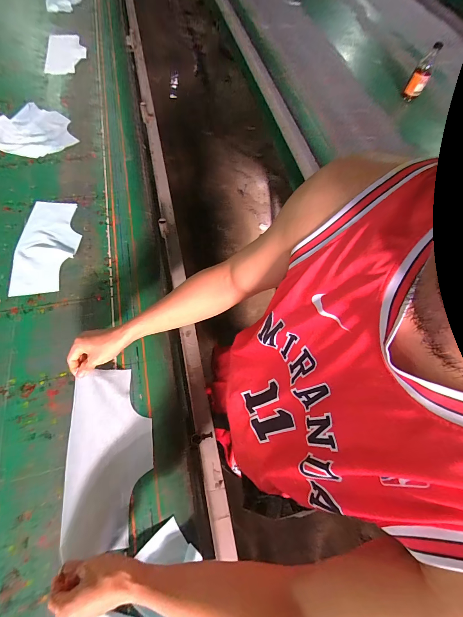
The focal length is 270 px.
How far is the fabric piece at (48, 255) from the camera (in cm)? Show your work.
Opposite edges: (65, 203), (25, 296)
Physical size ≈ 26.5 cm
Size in pixels = sqrt((65 - 25)^2 + (296 - 203)^2) = 101 px
Depth = focal length * physical size / size in pixels = 270 * 26.5 / 101 = 70.8 cm
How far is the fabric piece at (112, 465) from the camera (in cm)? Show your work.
Opposite edges: (116, 368), (102, 553)
Physical size ≈ 34.6 cm
Size in pixels = sqrt((116 - 102)^2 + (553 - 368)^2) = 186 px
Depth = focal length * physical size / size in pixels = 270 * 34.6 / 186 = 50.2 cm
